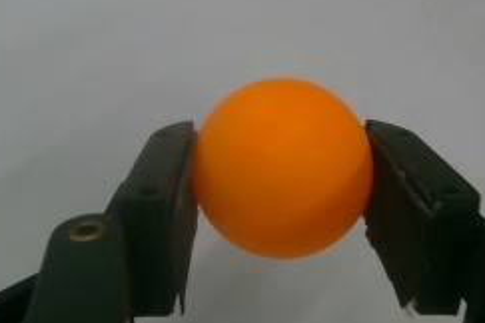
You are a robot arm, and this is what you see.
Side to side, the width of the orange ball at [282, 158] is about 3.3 centimetres.
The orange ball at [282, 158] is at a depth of 7.0 centimetres.
